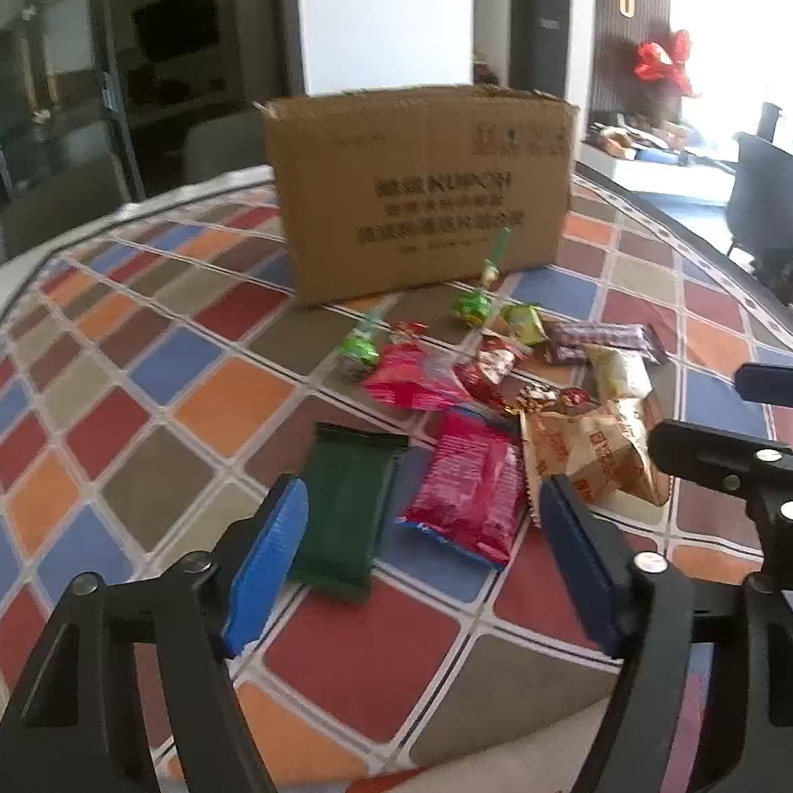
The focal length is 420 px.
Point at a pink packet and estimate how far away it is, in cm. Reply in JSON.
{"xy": [468, 489], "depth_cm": 18.9}
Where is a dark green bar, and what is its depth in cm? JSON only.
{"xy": [346, 508], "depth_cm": 19.0}
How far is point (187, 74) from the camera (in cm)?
229.9
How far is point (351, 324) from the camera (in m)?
0.307
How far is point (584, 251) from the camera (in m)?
0.392
